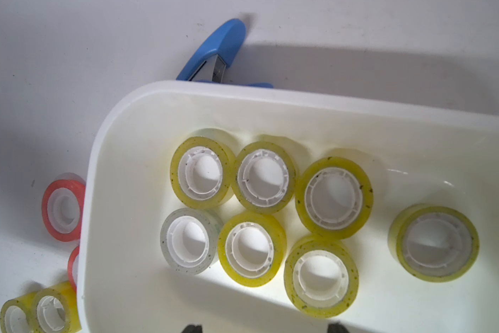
Can the hand, opened 3 centimeters, get around the speckled yellow roll at (253,240)? Write 1 for yes and 0 for no.
0

What's the range from the camera to the speckled yellow roll at (253,240)?
Somewhere near 18 centimeters.

